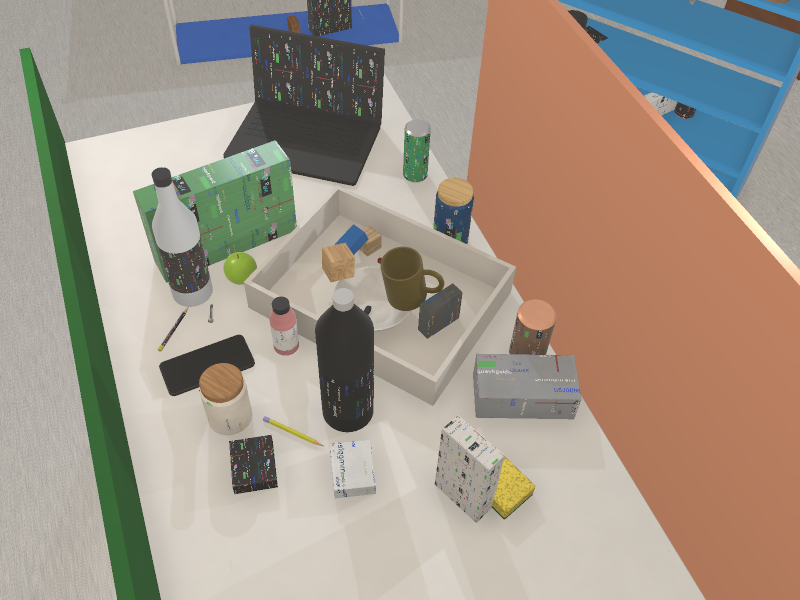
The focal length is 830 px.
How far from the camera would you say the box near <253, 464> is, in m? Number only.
1.32

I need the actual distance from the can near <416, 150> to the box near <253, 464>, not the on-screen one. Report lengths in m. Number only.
0.73

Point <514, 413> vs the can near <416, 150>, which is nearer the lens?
point <514, 413>

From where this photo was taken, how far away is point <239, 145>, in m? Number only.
1.81

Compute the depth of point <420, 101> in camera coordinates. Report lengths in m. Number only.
3.09

